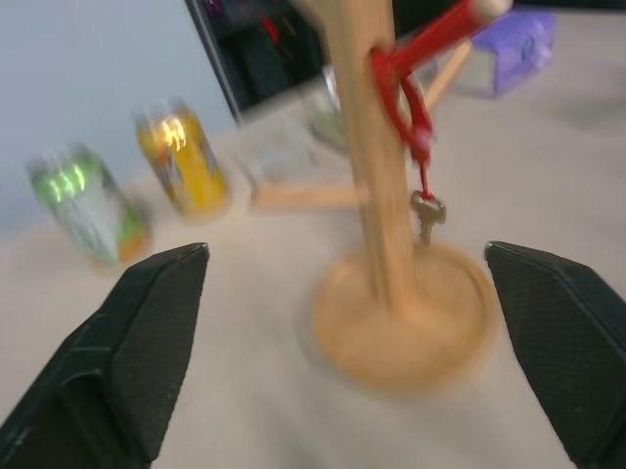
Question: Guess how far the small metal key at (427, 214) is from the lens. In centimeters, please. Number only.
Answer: 21.1

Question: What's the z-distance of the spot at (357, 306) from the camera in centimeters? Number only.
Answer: 28.3

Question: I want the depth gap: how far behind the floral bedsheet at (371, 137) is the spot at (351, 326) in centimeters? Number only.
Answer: Floral bedsheet not found.

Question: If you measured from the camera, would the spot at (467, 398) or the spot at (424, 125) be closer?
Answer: spot at (424, 125)

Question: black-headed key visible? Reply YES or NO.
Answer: NO.

